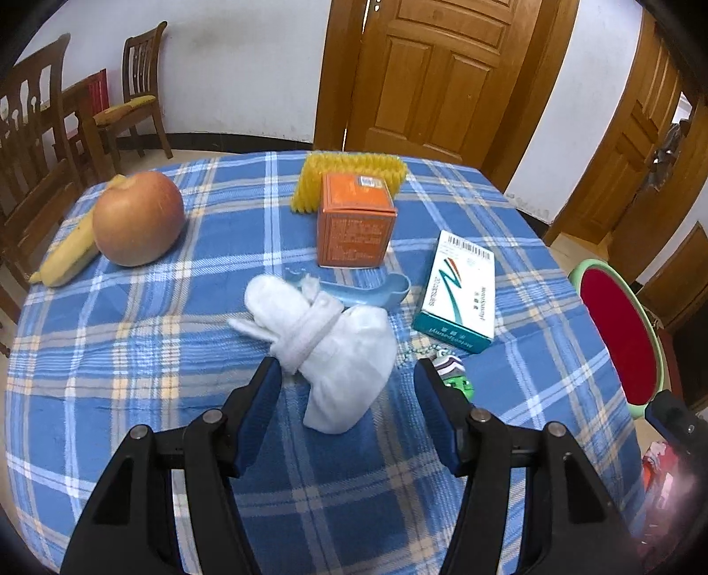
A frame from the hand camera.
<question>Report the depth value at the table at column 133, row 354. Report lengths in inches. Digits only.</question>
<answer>4.8</answer>
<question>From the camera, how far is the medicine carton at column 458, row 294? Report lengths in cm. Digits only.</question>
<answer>16.1</answer>
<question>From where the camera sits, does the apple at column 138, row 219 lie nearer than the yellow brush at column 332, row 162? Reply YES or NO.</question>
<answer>YES.</answer>
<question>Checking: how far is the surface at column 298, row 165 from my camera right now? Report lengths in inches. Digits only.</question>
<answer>10.3</answer>
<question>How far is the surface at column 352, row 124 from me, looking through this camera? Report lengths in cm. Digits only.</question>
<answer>129.6</answer>
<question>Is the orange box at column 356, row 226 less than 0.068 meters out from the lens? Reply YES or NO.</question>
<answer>NO.</answer>
